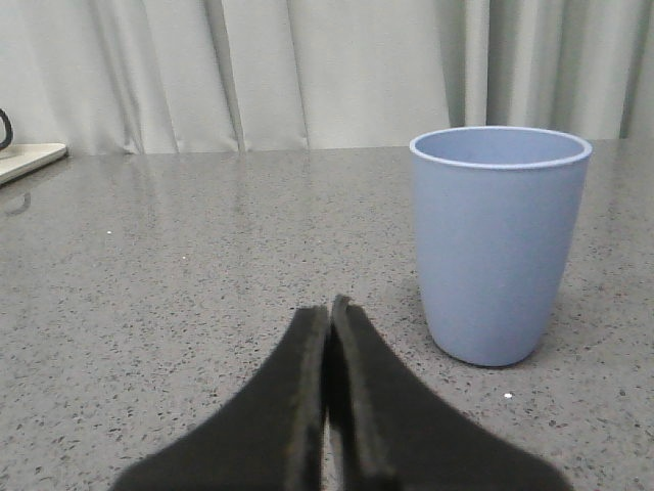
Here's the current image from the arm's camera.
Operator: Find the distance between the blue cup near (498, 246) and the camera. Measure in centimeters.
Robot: 21.1 cm
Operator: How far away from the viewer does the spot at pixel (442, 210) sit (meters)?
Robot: 0.217 m
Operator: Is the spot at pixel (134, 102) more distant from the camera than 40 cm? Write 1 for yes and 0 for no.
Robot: 1
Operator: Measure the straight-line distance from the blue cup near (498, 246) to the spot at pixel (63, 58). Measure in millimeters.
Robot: 654 mm
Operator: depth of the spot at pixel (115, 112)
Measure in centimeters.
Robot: 69.2 cm
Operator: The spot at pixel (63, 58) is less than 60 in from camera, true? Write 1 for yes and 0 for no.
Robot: 1
